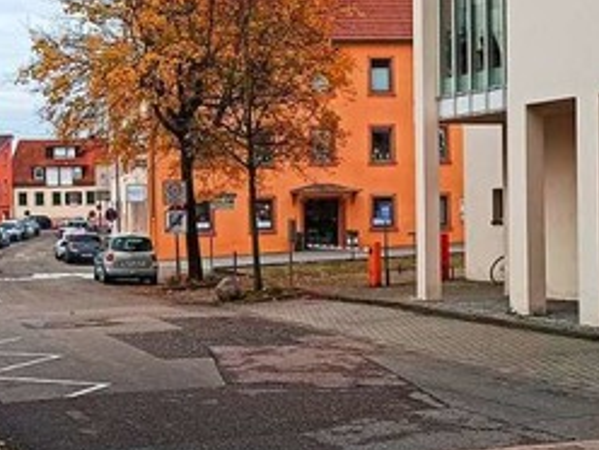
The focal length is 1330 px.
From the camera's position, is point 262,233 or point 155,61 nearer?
point 155,61

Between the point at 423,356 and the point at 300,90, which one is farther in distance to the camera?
the point at 300,90

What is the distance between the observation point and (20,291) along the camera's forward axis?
35.4 metres

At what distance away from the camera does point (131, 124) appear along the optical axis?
33131mm

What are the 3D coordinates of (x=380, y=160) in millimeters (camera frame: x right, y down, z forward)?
(3312, -2629, 54963)

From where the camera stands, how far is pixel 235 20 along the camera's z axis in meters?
31.3

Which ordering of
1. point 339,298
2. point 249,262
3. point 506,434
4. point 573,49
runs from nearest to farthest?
point 506,434, point 573,49, point 339,298, point 249,262

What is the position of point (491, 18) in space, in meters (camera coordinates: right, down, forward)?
(3.45, -3.71, 24.14)

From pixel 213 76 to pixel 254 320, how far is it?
30.5ft

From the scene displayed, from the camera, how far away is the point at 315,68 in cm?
3168

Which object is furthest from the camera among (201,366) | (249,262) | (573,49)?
(249,262)

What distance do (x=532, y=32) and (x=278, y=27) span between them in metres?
10.5

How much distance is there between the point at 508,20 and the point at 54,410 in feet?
41.0

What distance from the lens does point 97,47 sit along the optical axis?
32191 millimetres

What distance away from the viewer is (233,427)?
38.6ft

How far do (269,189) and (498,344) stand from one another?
3542cm

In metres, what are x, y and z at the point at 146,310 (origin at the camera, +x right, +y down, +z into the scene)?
(-3.14, 1.76, 27.22)

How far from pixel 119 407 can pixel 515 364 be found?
5.62 m

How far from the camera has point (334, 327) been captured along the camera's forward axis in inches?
880

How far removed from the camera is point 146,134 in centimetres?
3364

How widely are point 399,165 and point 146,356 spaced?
37.9 m

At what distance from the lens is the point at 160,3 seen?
31.6 metres

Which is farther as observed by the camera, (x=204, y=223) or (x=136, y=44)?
(x=204, y=223)
